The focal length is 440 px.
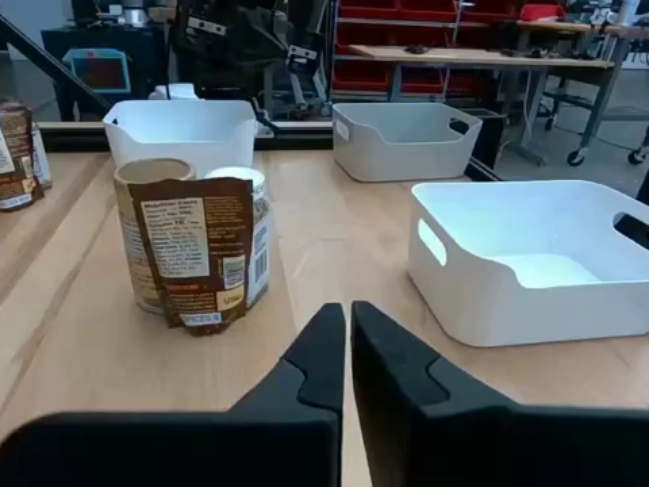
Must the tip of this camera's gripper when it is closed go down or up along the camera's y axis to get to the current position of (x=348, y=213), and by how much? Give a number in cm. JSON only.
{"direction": "up", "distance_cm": 5.6}

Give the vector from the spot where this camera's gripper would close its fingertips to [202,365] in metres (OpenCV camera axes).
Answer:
(-0.090, 0.067, 0.190)

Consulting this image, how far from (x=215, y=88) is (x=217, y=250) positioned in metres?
0.445

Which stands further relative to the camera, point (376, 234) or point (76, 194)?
point (76, 194)

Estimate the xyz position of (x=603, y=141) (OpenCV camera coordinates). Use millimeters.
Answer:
(2451, -898, 3964)

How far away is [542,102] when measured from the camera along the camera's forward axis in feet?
14.345

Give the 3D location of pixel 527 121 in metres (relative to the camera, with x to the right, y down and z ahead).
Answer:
(1.722, -1.040, 3.801)

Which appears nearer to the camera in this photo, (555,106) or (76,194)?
(76,194)

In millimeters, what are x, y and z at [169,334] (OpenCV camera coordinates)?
(-118, 69, 324)

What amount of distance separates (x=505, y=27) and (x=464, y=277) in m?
4.569

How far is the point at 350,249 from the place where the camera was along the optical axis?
1.498 ft

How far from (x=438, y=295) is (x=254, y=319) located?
146 mm

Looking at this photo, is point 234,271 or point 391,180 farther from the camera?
point 391,180

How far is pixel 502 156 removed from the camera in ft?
11.589

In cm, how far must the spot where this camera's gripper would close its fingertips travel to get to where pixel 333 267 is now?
31.3

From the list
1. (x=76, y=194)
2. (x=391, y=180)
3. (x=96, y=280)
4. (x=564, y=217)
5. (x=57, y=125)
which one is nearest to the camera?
(x=96, y=280)

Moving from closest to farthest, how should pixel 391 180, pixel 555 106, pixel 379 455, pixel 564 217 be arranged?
pixel 379 455, pixel 564 217, pixel 391 180, pixel 555 106

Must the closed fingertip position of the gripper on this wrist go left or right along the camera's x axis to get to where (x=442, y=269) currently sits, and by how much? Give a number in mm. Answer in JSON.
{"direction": "right", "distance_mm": 84}

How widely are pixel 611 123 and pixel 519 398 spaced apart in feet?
15.821

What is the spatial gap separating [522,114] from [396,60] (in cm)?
162.1

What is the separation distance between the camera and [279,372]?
0.068 m

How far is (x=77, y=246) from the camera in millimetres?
423

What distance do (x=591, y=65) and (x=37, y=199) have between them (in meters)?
3.835

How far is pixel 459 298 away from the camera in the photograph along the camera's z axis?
0.314 m

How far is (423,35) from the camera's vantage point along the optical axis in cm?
438.6

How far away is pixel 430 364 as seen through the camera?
72 millimetres

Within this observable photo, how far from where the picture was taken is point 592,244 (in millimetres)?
429
